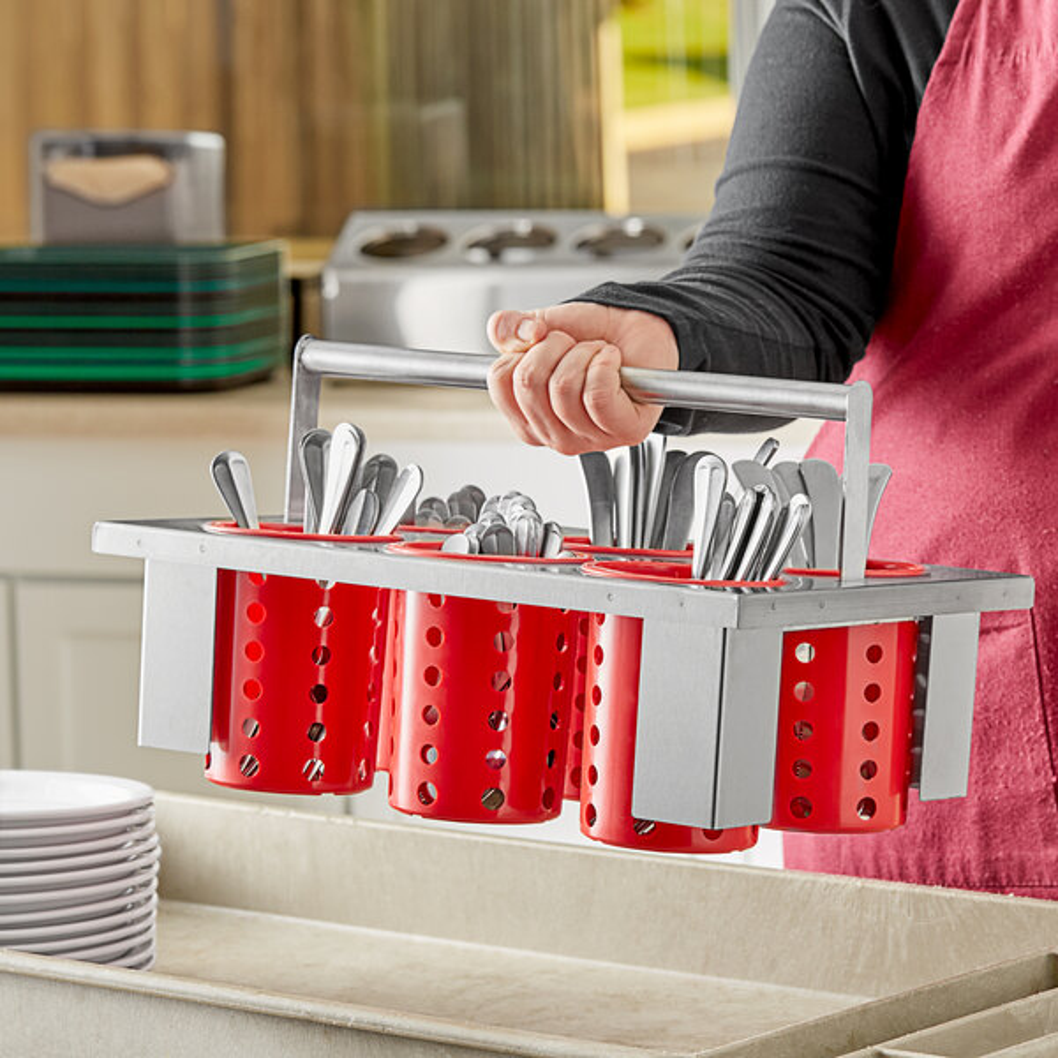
Not the pixel distance, the real one: how far is the utensil at pixel (706, 508) from the stainless steel flatware caddy at pixel (686, 642) (m)?
=> 0.08
Work out how far the bundle of silverware at pixel (715, 515) is from the camera's viewpoint. [m]
=> 1.55
Find the depth of the utensil at pixel (706, 508). [m]
=> 1.55
Width across the red plastic cylinder at pixel (480, 709), please. [m]
=> 0.09
